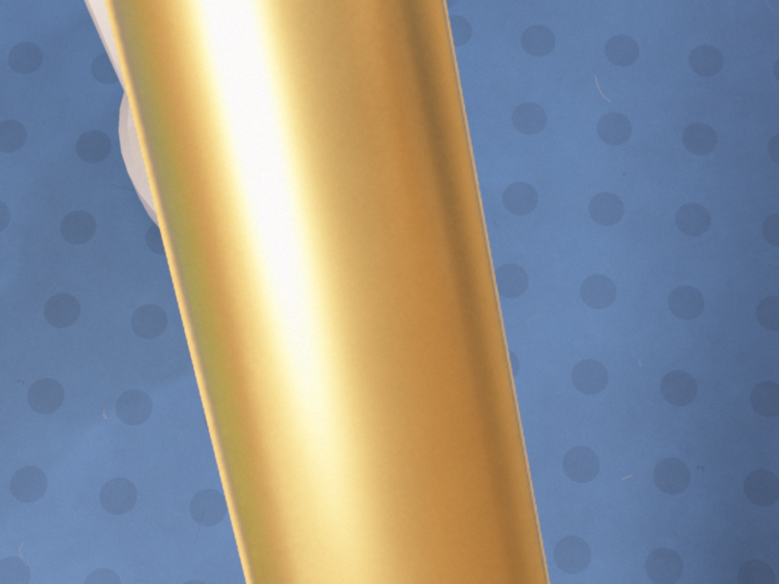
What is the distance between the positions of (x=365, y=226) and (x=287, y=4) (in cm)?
4.1

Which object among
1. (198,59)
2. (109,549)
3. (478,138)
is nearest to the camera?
(198,59)

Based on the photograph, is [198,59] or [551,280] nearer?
[198,59]

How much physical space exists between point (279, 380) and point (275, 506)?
1.07 inches

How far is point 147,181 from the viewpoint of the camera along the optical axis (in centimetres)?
63.7

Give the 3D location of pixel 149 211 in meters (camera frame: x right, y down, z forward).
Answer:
(-0.095, -0.032, 0.652)

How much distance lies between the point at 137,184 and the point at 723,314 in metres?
0.237

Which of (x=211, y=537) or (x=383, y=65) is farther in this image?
(x=211, y=537)

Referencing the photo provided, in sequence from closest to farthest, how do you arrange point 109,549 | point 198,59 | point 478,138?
1. point 198,59
2. point 109,549
3. point 478,138

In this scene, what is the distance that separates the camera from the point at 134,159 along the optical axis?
639 millimetres

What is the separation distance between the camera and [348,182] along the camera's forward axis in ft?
0.947

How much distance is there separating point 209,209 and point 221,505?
0.358m

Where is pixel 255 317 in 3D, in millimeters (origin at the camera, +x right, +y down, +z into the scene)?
(-24, 5, 299)

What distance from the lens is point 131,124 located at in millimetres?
643

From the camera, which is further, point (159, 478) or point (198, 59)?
point (159, 478)

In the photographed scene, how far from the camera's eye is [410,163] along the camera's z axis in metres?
0.294

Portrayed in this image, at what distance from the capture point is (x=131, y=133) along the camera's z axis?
642 mm

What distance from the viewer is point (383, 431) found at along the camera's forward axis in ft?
0.995

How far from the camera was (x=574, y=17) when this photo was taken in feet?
2.277

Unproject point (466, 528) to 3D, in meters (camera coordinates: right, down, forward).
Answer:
(0.015, 0.045, 0.315)

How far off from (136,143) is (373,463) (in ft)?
1.183

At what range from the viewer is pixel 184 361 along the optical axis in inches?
25.71

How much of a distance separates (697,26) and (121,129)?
0.243 m
